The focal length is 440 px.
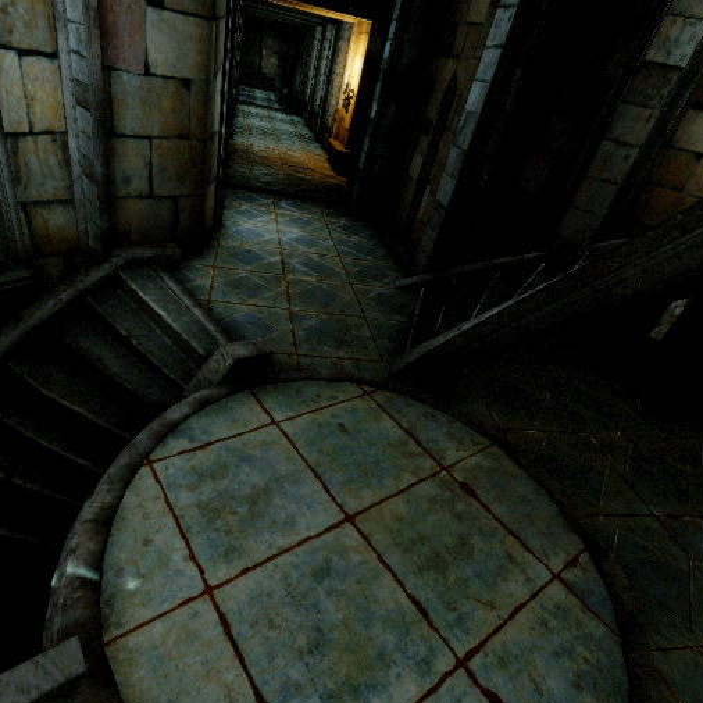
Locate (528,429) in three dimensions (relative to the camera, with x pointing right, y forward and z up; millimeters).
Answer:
(1685, 4390, -755)

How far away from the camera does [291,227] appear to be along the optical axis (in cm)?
770

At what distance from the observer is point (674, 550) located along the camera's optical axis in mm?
3543

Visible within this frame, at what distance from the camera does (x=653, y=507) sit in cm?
389

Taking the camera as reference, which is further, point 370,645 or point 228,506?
point 228,506

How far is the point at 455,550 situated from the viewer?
3040 mm

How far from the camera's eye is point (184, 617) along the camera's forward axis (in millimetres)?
2272

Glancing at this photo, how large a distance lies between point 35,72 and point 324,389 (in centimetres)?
382

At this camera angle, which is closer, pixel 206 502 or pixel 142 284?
pixel 206 502

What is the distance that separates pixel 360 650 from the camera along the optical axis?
2.37 m

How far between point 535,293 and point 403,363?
1391mm

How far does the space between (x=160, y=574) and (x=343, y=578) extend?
106cm

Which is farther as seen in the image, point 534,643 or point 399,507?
point 399,507

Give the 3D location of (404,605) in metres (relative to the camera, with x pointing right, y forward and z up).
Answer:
(0.31, 2.64, -1.50)

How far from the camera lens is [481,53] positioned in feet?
19.3

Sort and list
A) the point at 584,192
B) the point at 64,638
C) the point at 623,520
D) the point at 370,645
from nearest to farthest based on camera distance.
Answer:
the point at 64,638 < the point at 370,645 < the point at 623,520 < the point at 584,192

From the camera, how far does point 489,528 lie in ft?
10.7

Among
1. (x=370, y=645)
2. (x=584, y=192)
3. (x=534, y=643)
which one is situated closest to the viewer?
(x=370, y=645)

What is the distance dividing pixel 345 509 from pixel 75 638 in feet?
5.51

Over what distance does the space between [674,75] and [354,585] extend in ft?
17.8

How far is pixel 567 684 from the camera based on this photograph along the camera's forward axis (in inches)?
98.8

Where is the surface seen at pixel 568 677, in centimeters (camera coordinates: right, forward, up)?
(120, 254, -181)

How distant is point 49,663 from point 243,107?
22.1m
